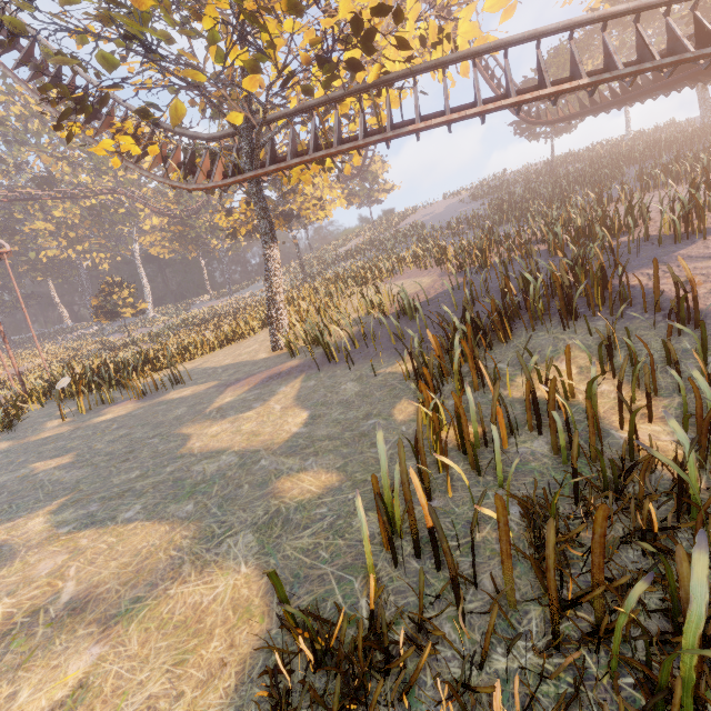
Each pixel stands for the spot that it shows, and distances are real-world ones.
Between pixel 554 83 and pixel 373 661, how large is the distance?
45.8 feet

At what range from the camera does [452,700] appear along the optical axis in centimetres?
213

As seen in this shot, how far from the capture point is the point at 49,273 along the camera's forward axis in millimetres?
77000

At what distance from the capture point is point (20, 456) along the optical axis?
8.78 m

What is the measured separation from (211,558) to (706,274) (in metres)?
9.61

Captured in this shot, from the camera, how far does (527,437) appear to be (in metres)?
4.84

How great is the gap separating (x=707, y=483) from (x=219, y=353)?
59.7 feet

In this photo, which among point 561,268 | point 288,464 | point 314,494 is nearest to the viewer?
point 314,494

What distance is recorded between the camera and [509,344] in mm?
7508

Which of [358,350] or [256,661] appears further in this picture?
[358,350]

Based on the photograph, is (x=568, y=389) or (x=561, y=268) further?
(x=561, y=268)

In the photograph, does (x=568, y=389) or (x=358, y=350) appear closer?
(x=568, y=389)

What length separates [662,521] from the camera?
121 inches

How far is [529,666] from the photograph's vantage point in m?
2.26

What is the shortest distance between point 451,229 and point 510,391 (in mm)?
27115

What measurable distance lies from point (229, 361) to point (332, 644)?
1407cm

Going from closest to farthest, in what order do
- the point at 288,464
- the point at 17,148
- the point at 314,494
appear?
the point at 314,494 → the point at 288,464 → the point at 17,148

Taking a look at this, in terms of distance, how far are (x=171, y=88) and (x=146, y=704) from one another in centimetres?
1488

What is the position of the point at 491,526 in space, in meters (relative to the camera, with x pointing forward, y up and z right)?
(3.48, -1.67, 1.33)

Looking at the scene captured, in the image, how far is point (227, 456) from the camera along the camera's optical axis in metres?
6.25

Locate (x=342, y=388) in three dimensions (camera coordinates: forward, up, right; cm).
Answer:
(854, -79, -31)

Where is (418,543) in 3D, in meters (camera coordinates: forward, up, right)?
(3.20, -1.70, 0.57)

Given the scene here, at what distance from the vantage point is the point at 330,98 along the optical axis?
11750 millimetres
